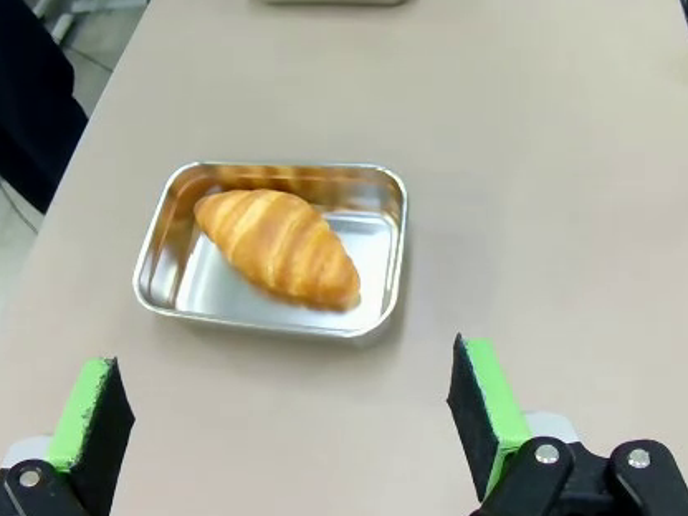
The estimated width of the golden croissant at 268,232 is 68 mm.
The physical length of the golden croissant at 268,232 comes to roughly 125 mm.
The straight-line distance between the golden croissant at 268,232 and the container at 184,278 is 90 mm.
